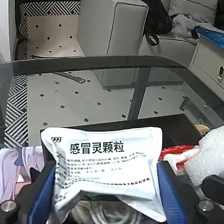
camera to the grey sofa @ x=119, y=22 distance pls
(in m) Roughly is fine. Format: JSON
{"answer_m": 0.95}

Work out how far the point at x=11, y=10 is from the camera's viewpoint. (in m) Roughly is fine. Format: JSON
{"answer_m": 1.06}

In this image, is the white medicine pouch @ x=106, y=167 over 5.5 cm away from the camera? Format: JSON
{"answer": true}

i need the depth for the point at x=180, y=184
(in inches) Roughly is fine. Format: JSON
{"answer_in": 4}

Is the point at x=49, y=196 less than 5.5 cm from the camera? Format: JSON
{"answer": false}

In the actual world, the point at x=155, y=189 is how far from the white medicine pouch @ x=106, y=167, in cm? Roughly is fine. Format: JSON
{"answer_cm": 3}

